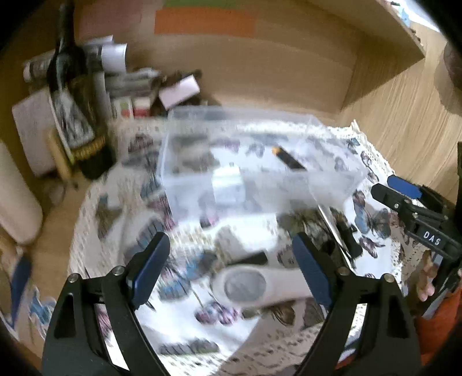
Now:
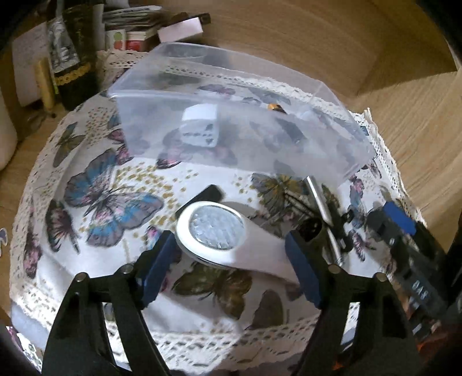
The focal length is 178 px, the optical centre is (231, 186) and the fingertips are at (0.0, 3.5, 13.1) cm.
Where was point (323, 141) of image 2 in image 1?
[323, 168]
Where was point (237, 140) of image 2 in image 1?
[257, 191]
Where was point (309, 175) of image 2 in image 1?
[319, 203]
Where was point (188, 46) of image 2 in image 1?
[193, 110]
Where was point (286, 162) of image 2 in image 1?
[298, 198]
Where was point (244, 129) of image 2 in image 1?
[260, 181]
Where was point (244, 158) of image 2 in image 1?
[266, 203]
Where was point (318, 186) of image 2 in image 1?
[327, 210]
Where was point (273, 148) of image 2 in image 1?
[286, 189]
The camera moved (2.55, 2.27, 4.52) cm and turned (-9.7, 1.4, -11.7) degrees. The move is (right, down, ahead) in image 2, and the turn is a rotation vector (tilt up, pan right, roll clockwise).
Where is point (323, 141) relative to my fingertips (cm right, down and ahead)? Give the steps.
In image 1: (323, 168)
Lens distortion: too large to triangulate
Estimated depth ≈ 14.1 cm
Right of the camera ≈ 8.3 cm
Down from the camera ≈ -4.1 cm
From the fingertips = (right, down, depth) - fingertips = (8.3, -4.1, 14.1) - (0.0, 3.5, 13.1) = (8.3, -7.6, 1.0) cm
Would closing now pinch that exact spot? no
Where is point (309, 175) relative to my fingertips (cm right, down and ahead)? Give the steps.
In image 1: (319, 203)
Lens distortion: too large to triangulate
Estimated depth ≈ 19.2 cm
Right of the camera ≈ 9.1 cm
Down from the camera ≈ -1.4 cm
From the fingertips = (right, down, depth) - fingertips = (9.1, -1.4, 19.2) - (0.0, 3.5, 13.1) = (9.1, -4.9, 6.1) cm
Would closing now pinch that exact spot? no
